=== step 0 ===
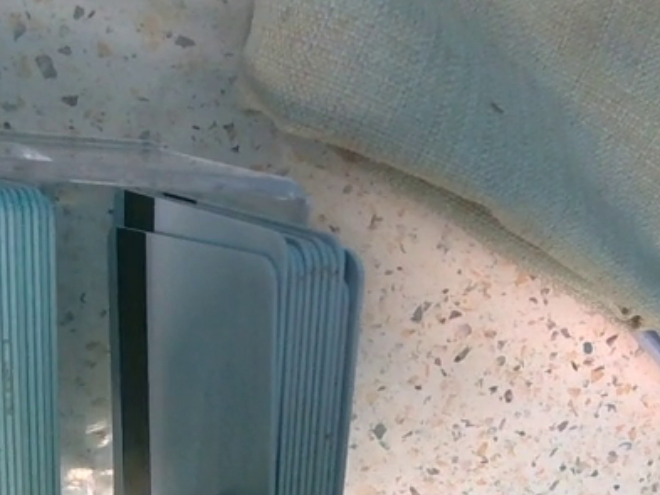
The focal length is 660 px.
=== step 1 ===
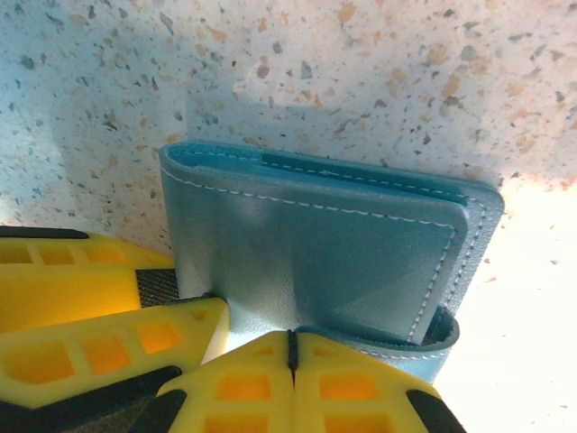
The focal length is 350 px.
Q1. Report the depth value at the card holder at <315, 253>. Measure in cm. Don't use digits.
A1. eight centimetres

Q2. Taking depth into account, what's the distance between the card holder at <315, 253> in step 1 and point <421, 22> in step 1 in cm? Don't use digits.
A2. five centimetres

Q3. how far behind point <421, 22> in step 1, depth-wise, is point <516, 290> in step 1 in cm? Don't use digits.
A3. three centimetres

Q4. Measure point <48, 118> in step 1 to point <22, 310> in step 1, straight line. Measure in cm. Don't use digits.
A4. five centimetres

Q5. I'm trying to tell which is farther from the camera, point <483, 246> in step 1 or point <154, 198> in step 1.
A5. point <154, 198> in step 1

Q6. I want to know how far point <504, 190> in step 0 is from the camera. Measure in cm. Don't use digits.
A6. eleven centimetres

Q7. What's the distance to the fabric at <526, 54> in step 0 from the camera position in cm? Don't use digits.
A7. thirteen centimetres

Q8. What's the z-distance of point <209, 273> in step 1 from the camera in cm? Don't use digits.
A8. ten centimetres

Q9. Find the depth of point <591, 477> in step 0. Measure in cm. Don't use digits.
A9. eighteen centimetres

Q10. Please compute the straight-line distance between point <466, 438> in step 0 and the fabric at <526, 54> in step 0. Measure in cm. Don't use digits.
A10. ten centimetres

